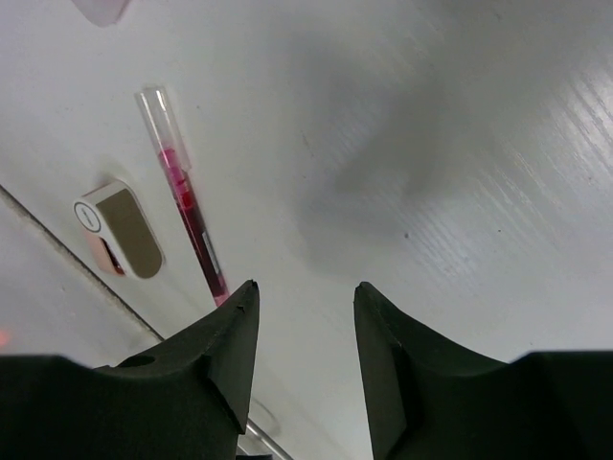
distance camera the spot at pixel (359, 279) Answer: 20.1 cm.
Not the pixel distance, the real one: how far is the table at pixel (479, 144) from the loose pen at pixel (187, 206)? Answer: 15.4 cm.
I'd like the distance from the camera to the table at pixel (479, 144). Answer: 14.3 cm.
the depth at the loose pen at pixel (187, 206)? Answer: 21.5 cm.
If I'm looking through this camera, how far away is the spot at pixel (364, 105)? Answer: 15.3 cm.
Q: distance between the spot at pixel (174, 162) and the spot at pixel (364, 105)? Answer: 10.9 cm.
